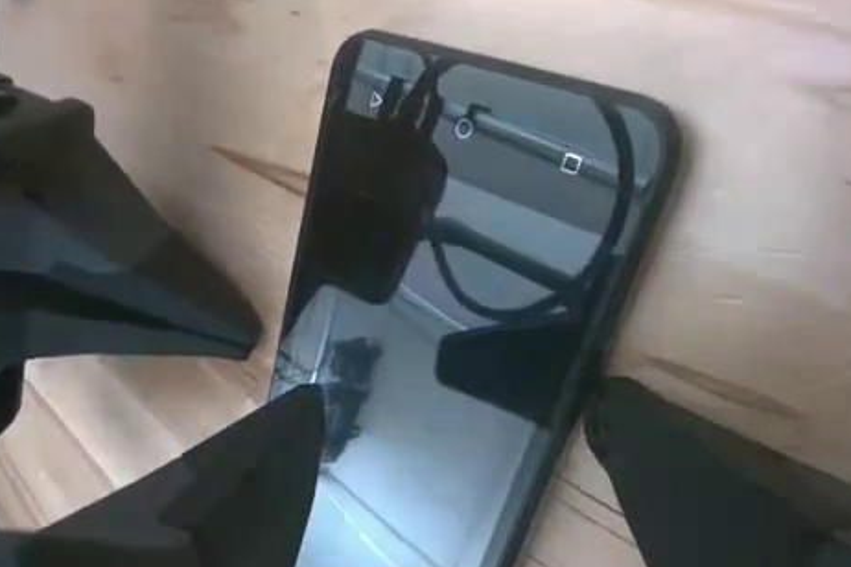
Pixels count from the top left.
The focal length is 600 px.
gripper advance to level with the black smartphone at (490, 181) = 1.3 cm
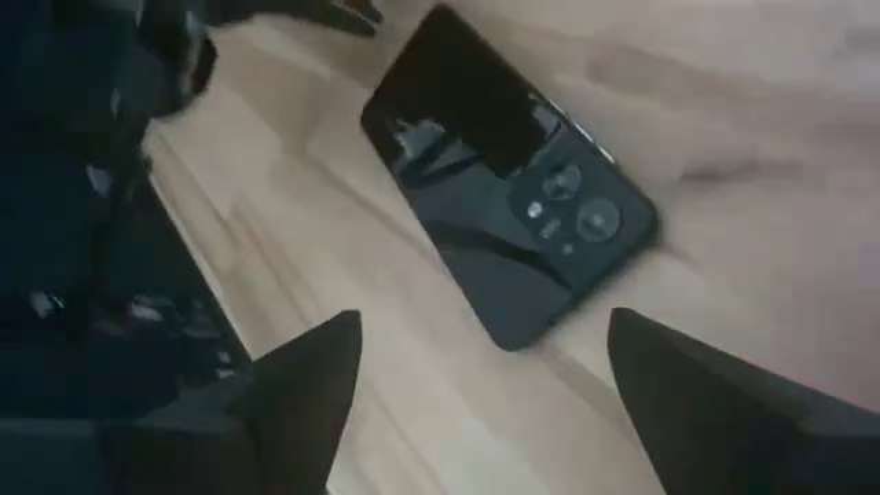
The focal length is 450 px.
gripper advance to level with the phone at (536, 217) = 6.0 cm
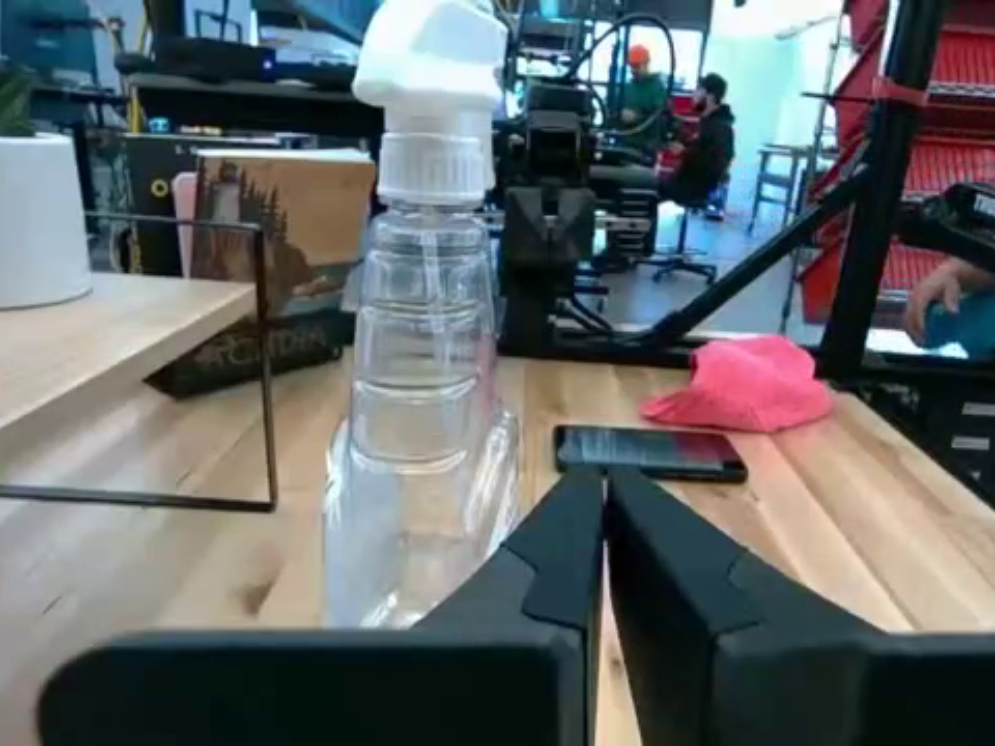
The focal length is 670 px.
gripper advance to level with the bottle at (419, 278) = 9.2 cm
